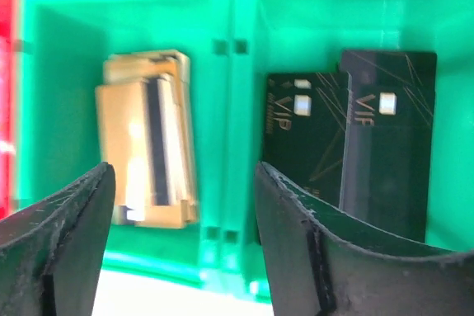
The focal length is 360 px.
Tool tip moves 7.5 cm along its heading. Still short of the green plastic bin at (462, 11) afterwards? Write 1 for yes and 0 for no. 0
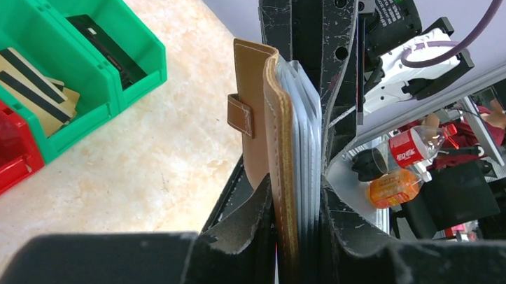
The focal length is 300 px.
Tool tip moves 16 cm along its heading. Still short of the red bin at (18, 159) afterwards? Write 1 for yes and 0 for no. 0
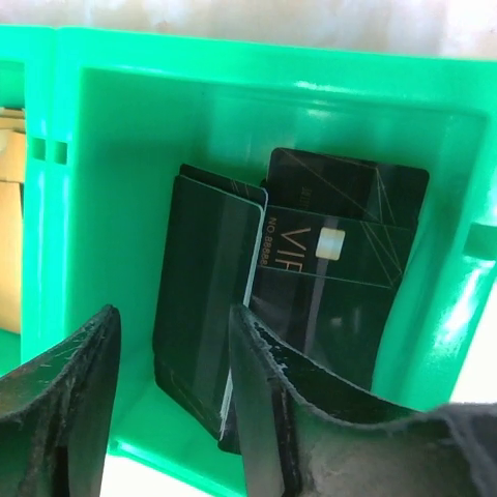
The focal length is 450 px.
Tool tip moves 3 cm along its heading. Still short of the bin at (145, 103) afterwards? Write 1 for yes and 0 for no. 1
